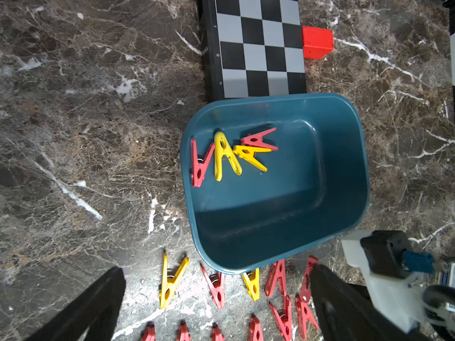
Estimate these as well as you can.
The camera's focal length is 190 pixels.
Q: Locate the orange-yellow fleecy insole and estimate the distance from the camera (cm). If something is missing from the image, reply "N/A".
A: N/A
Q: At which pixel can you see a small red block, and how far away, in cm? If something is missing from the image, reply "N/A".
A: 316,41, 28.3 cm
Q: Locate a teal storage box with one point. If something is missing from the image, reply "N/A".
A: 287,206
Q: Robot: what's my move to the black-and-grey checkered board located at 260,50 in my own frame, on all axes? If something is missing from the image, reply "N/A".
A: right 5.9 cm, then up 10.1 cm, then forward 22.5 cm
